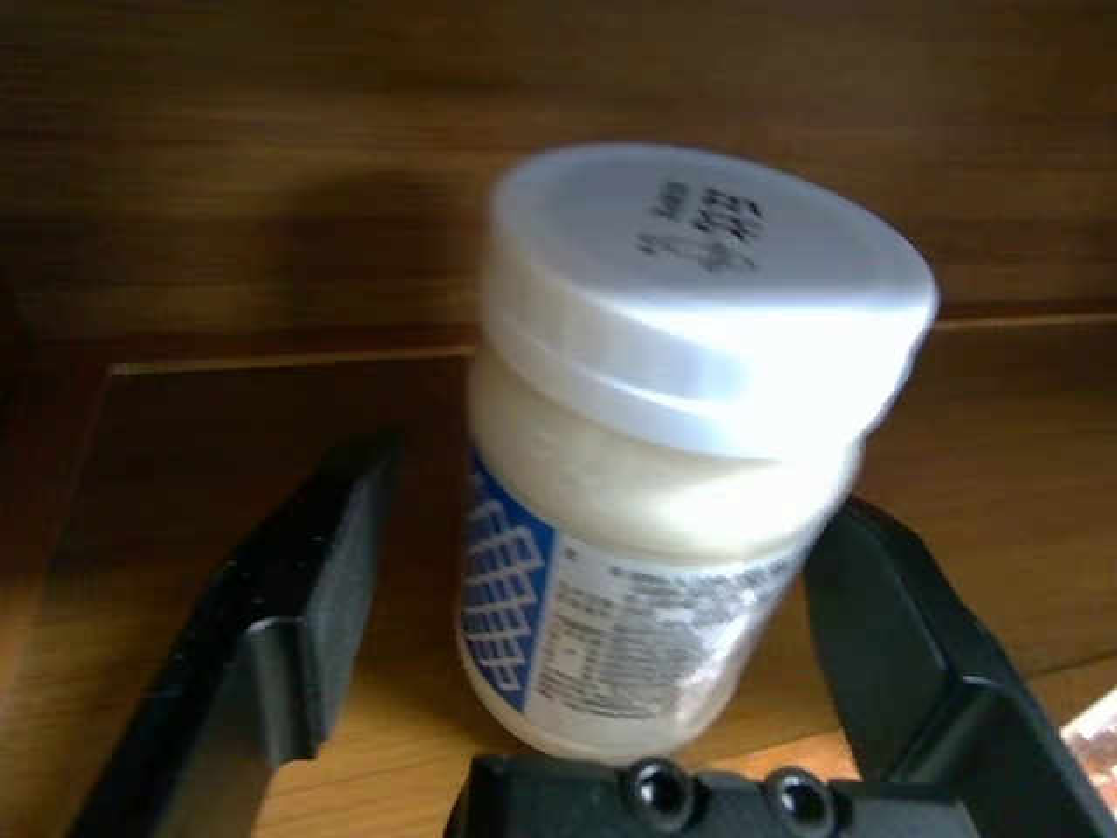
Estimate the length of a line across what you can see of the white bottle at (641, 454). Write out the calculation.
Physical span ≈ 5.2 cm
Opposite edges: (471, 432), (850, 482)
Span in pixels = sqrt((850 - 471)^2 + (482 - 432)^2) = 382 px
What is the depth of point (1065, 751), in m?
0.069
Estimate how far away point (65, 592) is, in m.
0.134
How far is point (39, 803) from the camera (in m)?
0.105
